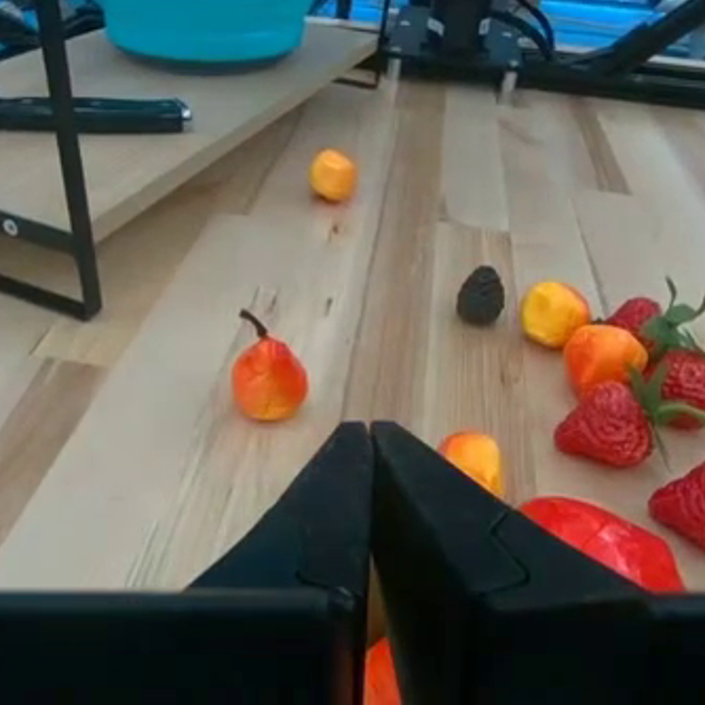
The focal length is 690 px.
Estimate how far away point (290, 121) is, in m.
0.536
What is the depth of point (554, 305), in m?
0.314
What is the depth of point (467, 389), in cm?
29.7
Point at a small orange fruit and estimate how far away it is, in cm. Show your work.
Location: (556, 313)
Edges: (528, 336), (575, 290)
Apparent size = √((575 - 528)² + (336 - 290)²) = 66 px
Actual size ≈ 3.0 cm
Depth = focal length × actual size / apparent size = 690 × 3.0 / 66 = 31.4 cm
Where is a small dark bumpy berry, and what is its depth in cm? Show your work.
Location: (482, 290)
Edges: (480, 267), (480, 324)
Apparent size = 324 - 267 = 57 px
Actual size ≈ 2.8 cm
Depth = focal length × actual size / apparent size = 690 × 2.8 / 57 = 33.9 cm
